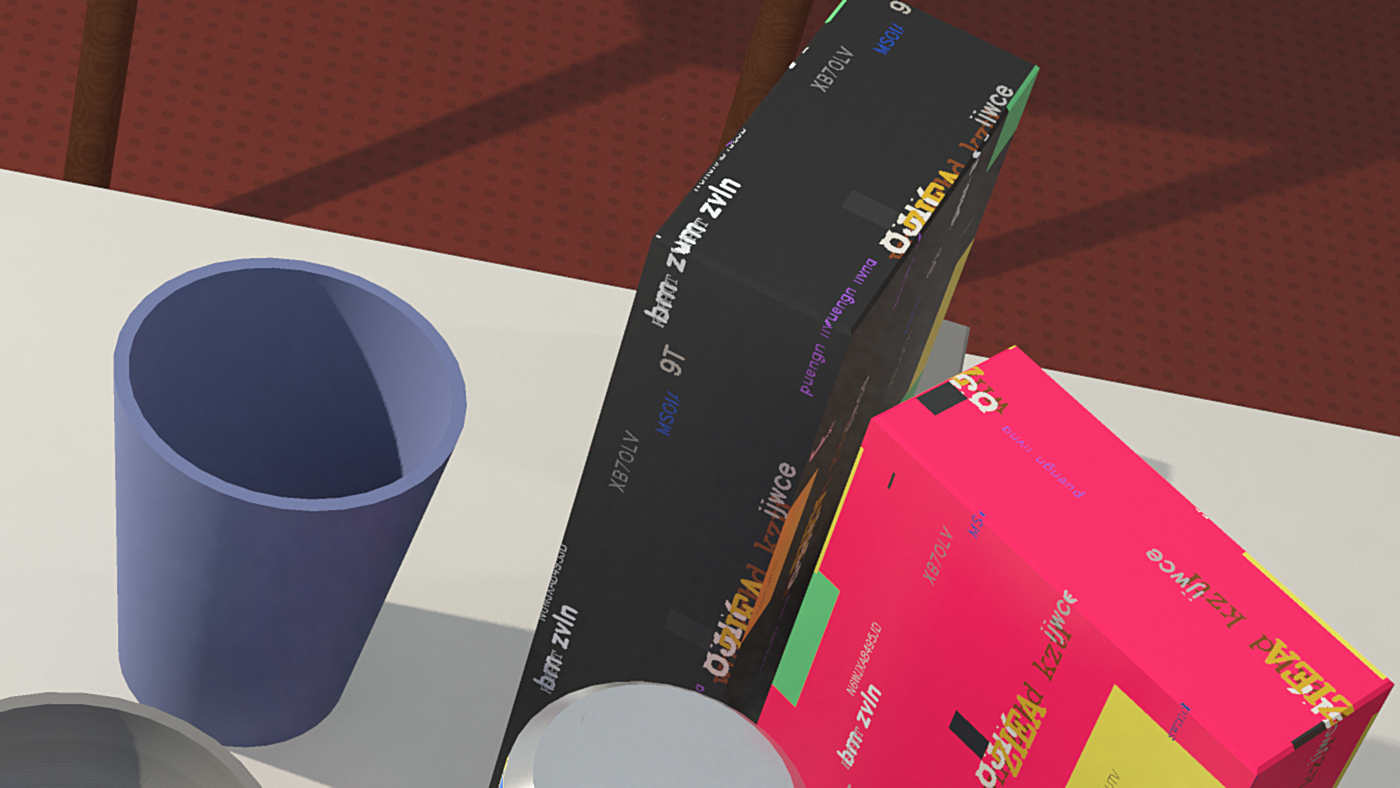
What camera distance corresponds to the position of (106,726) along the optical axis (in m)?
0.703

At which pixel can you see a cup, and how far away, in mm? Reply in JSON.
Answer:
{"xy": [280, 419], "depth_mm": 743}

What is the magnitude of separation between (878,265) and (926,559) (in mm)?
57

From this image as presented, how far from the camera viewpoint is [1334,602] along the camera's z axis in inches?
33.34

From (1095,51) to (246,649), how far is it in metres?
1.897

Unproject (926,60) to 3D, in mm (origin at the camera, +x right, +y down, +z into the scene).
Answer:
(43, -64, 671)

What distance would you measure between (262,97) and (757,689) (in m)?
1.618

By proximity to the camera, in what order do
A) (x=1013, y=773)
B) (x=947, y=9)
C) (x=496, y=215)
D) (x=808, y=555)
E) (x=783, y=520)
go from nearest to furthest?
1. (x=1013, y=773)
2. (x=783, y=520)
3. (x=808, y=555)
4. (x=496, y=215)
5. (x=947, y=9)

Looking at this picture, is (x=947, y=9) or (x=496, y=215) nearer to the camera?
(x=496, y=215)

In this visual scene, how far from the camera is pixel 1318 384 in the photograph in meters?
2.336

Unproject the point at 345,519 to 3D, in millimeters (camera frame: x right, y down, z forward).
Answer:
(-69, 24, 679)

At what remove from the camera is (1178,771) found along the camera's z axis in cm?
57.2

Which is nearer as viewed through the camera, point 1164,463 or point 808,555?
point 808,555

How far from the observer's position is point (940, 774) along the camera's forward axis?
618 millimetres

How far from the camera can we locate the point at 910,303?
0.664 m

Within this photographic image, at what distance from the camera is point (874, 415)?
2.275ft

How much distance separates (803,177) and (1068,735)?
11.7cm

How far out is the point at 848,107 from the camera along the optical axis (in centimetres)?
65.5
